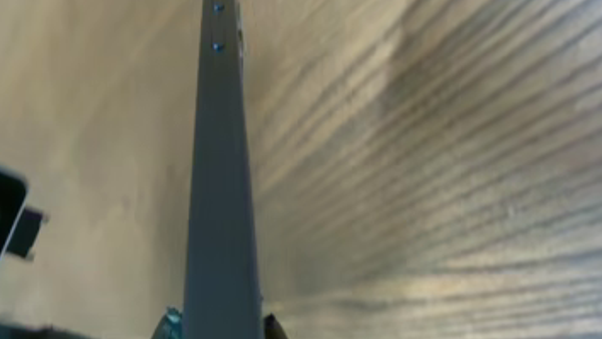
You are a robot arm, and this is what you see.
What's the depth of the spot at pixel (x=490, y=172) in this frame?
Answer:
I'd estimate 241mm.
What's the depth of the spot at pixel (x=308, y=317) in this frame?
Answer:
I'd estimate 337mm.
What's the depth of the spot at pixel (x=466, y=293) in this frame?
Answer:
I'd estimate 260mm.
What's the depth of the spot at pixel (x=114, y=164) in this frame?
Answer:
I'd estimate 480mm.
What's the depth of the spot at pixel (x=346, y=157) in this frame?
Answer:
I'd estimate 293mm.
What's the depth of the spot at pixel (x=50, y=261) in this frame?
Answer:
I'd estimate 647mm.
